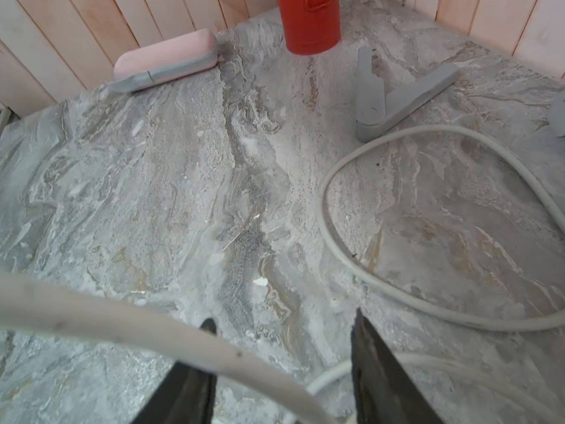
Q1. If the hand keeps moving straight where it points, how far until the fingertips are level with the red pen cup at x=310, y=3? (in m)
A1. 0.395 metres

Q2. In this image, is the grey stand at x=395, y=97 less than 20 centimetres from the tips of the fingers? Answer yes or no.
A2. No

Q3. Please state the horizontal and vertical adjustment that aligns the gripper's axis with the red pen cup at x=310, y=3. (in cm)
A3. Right 2.9 centimetres / up 10.0 centimetres

